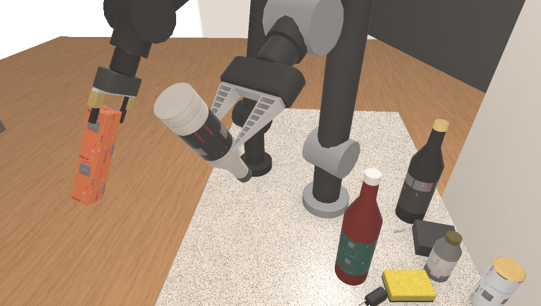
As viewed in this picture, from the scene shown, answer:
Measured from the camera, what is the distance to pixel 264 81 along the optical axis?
0.485 metres

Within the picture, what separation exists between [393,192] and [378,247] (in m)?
0.228

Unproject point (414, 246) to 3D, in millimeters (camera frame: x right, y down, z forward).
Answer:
(368, 239, 768)

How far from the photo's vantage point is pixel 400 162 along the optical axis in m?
1.054

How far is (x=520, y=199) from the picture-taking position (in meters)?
1.049

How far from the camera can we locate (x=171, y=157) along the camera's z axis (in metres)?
2.220

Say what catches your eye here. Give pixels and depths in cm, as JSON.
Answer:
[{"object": "sponge", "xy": [408, 285], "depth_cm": 65.4}, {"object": "bottle", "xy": [360, 232], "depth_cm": 58.3}, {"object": "can", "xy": [497, 283], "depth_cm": 57.1}, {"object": "box", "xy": [96, 155], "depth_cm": 56.8}]

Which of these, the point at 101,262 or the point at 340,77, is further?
the point at 101,262

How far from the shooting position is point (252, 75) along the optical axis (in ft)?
1.648

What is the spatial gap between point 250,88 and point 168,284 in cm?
49.9

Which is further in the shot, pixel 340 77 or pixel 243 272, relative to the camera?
pixel 243 272

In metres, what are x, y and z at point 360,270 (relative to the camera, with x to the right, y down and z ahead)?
(0.196, 0.256, 0.653)

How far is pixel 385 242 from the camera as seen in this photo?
78.1 centimetres

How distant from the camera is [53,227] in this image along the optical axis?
5.539 feet

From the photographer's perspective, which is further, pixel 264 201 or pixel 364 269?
pixel 264 201

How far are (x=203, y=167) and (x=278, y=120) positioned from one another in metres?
0.970

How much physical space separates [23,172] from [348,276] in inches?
94.17

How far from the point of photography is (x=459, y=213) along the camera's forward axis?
143.9cm
